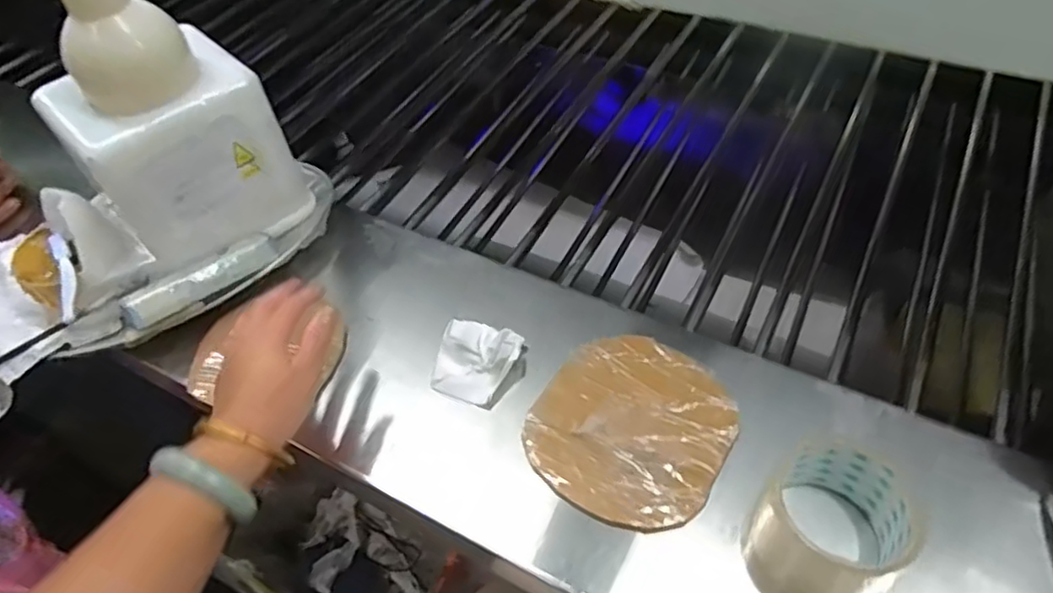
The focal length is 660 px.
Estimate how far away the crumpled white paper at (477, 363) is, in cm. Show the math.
Endpoints: (489, 325), (462, 401)
True span ≈ 6.6 cm
Span in pixels = √((489 - 462)² + (401 - 325)²) = 81 px
Distance from the camera = focal length · true span / span in pixels = 660 · 6.6 / 81 = 53.8 cm
